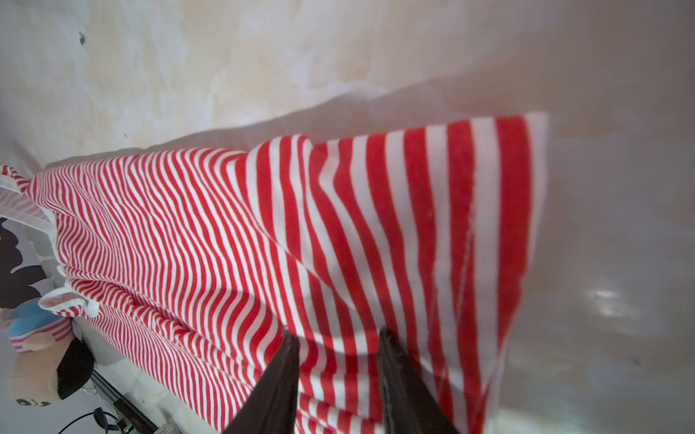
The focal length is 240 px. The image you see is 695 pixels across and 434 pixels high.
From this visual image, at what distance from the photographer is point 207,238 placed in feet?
0.420

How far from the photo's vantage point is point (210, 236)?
4.94 inches

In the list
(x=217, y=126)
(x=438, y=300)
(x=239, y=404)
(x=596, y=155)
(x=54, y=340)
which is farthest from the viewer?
(x=54, y=340)

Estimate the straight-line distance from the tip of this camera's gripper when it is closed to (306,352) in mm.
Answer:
24

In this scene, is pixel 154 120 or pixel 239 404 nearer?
pixel 154 120

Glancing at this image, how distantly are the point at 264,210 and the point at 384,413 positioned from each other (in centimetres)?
8.3

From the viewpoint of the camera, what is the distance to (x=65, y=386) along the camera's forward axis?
42.1 cm

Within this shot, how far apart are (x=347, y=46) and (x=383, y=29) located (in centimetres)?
1.1

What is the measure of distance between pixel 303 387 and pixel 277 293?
0.042m

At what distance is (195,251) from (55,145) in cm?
23.0

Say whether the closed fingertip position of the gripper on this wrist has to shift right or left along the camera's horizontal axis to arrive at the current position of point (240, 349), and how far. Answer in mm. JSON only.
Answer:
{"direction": "left", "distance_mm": 52}

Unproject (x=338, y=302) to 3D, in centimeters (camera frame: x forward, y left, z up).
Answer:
(9.6, 0.0, -3.5)

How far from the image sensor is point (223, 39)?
9.7 cm

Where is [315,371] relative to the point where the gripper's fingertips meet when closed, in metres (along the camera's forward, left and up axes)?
(0.013, 0.009, -0.018)

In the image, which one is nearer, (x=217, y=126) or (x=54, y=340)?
(x=217, y=126)

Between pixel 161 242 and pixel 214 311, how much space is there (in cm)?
5.6

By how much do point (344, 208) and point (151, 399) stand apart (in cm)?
43.0

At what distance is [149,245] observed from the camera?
0.165 metres

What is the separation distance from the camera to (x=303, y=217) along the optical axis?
0.294ft

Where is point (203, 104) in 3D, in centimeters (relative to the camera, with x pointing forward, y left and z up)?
(11.3, 6.2, 4.4)

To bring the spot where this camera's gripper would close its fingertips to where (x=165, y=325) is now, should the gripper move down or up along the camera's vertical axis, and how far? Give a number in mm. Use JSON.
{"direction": "down", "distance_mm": 34}

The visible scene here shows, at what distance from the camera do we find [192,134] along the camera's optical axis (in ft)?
0.405

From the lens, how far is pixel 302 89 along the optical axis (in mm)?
85

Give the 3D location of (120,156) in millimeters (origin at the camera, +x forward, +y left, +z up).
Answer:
(170, 153, 33)

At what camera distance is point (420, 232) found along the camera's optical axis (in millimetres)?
72

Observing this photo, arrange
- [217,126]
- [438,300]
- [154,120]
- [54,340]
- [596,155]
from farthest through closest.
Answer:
[54,340]
[154,120]
[217,126]
[438,300]
[596,155]
